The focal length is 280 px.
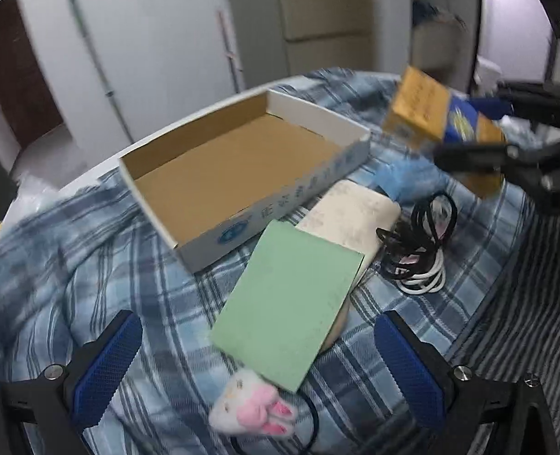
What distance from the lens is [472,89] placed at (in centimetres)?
187.7

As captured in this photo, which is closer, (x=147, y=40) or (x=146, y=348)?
(x=146, y=348)

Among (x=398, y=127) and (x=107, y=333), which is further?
(x=398, y=127)

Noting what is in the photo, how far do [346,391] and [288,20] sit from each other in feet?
3.75

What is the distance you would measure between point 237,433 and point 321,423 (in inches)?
2.07

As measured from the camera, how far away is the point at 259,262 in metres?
0.19

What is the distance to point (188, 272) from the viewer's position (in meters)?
0.23

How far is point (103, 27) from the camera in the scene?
819 millimetres

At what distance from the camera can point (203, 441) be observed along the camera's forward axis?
133 mm

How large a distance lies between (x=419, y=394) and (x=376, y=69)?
1.72m

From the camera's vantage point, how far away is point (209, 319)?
0.20 m

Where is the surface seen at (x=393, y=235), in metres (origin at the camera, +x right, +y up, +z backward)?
(0.093, -0.006, -0.216)

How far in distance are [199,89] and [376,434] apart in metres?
1.52

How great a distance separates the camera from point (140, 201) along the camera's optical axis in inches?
9.22

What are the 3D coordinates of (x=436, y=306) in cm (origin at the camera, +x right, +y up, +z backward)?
(12.3, -6.0, -19.0)

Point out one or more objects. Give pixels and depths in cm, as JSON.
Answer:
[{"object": "green card", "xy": [290, 302], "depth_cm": 17.1}, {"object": "box", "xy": [245, 159], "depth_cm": 33.1}, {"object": "blue plaid shirt", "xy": [74, 251], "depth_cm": 23.1}, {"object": "white pouch", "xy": [354, 215], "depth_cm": 24.7}, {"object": "blue packet", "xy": [409, 173], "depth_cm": 25.3}, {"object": "pack", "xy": [436, 115], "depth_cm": 14.1}]

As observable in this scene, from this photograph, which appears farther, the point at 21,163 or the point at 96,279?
the point at 21,163

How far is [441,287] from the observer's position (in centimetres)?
20.0
